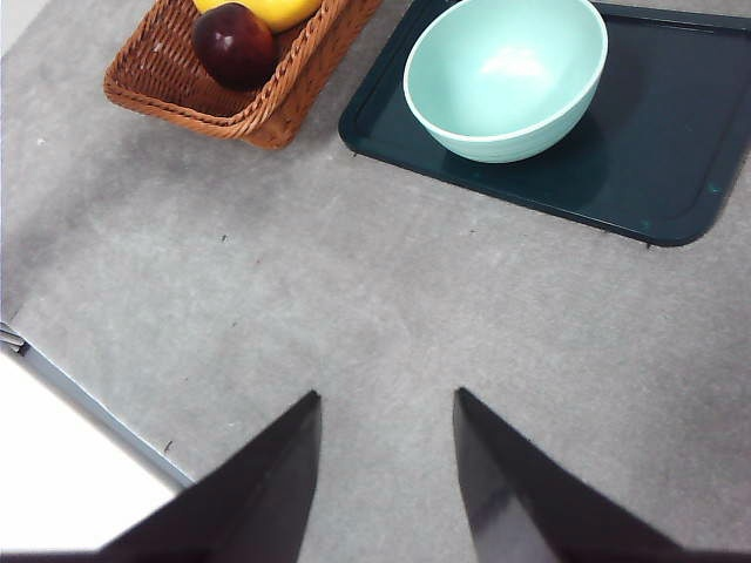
(1) If the plum were pushed sideways toward the image's nearest edge, would it go left or right?
Solution: Left
(2) Would you be wrong to say the plum is in neither the centre nor the left of the picture?
Solution: Yes
